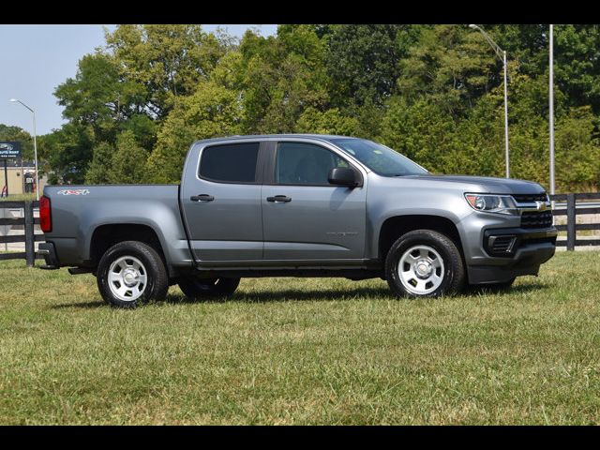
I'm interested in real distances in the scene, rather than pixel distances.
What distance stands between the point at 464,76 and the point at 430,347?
202 ft

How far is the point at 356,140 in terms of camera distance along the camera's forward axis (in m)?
12.4

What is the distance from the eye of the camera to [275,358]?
7242 mm

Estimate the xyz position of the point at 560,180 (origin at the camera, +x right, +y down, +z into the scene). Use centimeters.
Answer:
(1180, -202, 4709)

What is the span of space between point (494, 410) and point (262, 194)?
6678 millimetres

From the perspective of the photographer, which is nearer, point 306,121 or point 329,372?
point 329,372

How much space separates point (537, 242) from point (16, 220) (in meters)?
13.4

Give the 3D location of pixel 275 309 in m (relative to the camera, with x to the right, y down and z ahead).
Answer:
(-0.26, 0.88, 10.74)

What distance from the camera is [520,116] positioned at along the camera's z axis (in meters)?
56.2

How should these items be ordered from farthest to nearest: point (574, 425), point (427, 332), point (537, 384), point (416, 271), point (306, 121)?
1. point (306, 121)
2. point (416, 271)
3. point (427, 332)
4. point (537, 384)
5. point (574, 425)

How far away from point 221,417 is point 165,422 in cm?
29

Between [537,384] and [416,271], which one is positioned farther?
[416,271]

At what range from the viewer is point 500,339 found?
7918mm

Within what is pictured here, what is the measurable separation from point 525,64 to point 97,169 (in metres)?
32.4

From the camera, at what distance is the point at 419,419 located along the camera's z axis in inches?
205

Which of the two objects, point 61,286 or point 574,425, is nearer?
point 574,425

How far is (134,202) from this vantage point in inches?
476

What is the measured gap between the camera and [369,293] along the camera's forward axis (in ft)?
40.7

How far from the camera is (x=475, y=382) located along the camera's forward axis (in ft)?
19.9

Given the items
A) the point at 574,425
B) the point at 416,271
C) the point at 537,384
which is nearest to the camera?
the point at 574,425

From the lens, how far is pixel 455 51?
66500 mm

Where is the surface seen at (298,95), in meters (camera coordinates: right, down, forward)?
(-0.09, -8.21, 65.62)

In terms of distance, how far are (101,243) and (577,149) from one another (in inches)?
1625
